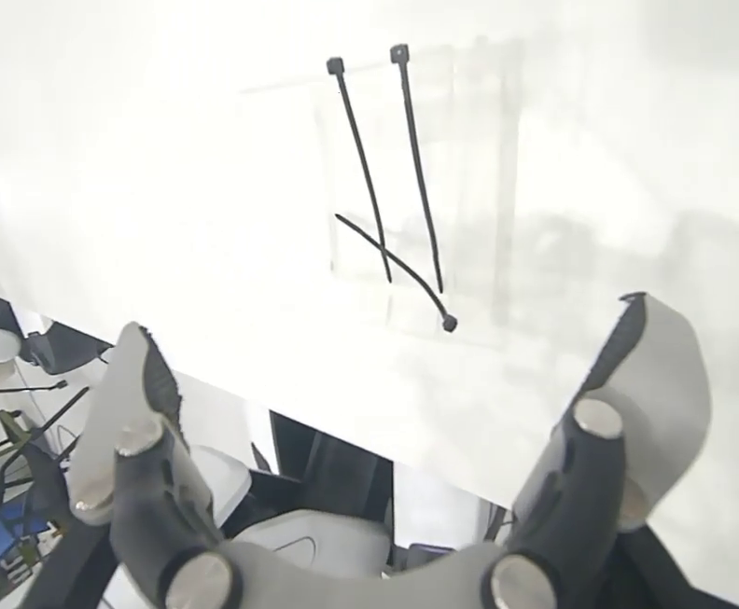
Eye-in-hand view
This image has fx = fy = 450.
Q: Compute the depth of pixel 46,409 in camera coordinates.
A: Approximately 333.1 centimeters.
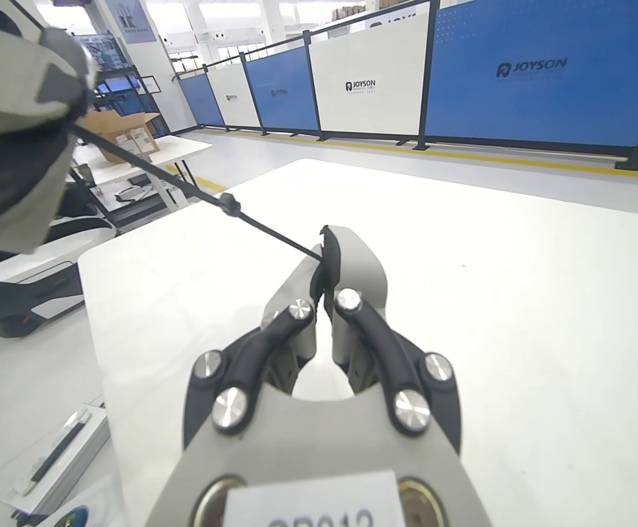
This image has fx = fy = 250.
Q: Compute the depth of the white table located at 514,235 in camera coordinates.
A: Approximately 30.3 centimeters.
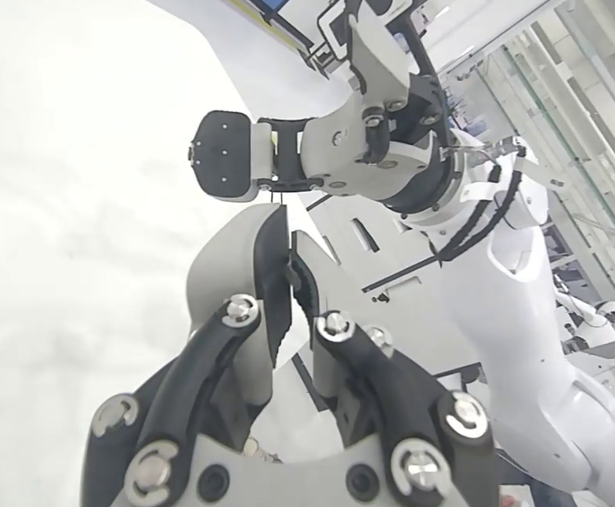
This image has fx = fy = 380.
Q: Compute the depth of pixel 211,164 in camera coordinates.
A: Approximately 21.0 centimeters.
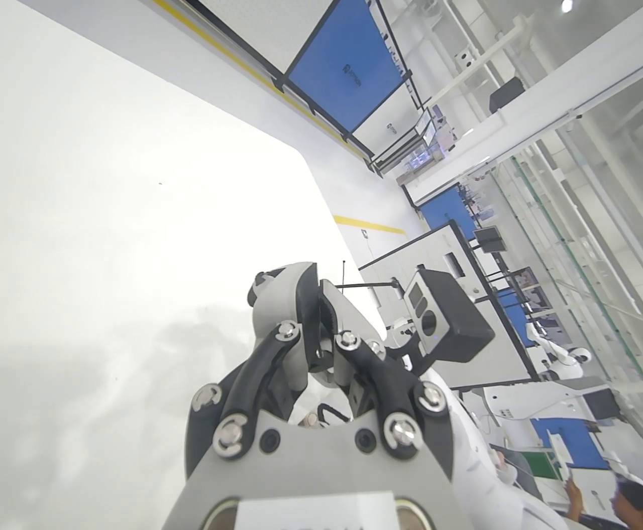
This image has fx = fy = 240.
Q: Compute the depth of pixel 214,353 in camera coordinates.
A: Approximately 26.4 centimeters.
